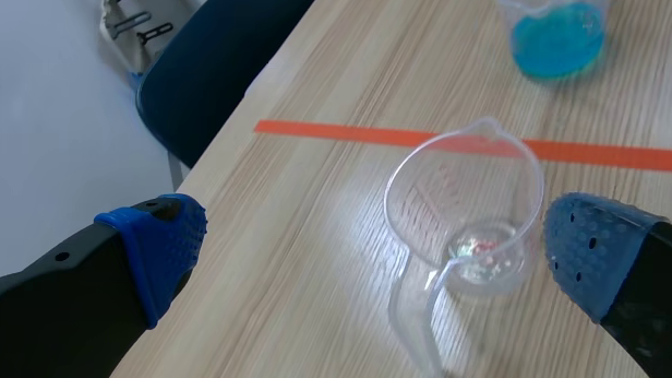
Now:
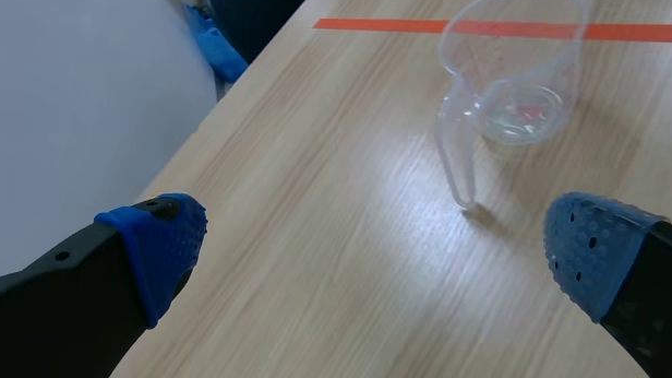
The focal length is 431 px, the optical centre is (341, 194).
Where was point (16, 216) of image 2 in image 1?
out of view
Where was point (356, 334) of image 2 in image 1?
out of view
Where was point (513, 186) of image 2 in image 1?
[482, 347]
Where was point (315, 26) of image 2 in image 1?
[255, 129]
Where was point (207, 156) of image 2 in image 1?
hidden
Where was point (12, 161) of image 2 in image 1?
out of view
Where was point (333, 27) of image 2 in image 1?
[274, 131]
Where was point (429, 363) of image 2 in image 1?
out of view
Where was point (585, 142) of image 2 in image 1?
[555, 291]
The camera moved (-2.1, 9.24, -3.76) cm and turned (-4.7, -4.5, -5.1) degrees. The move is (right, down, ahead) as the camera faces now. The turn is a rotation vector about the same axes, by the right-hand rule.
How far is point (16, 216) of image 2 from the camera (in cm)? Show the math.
Same point in image 1: out of view, so can't triangulate
Depth ≈ 66.3 cm
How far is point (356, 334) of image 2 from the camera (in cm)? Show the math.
Same point in image 1: out of view, so can't triangulate
Depth ≈ 30.7 cm
